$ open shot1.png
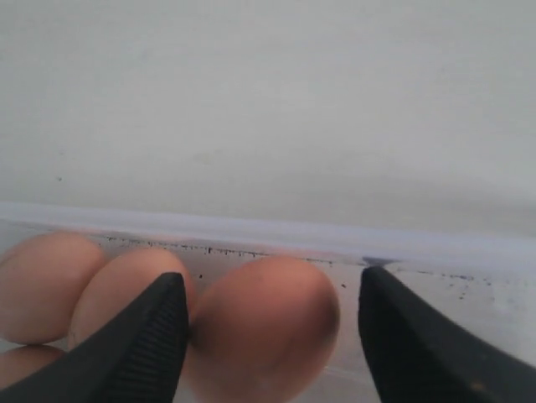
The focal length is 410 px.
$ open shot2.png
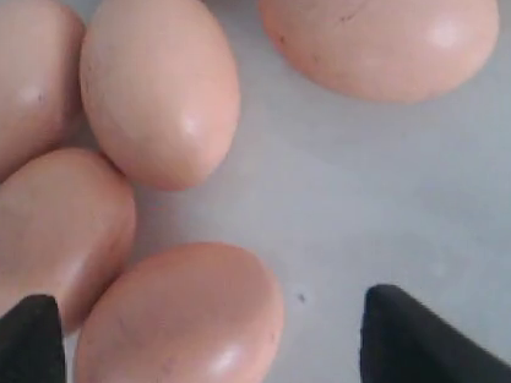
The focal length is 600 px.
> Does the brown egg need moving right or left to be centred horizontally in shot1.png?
Right
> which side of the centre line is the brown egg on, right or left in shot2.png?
Left
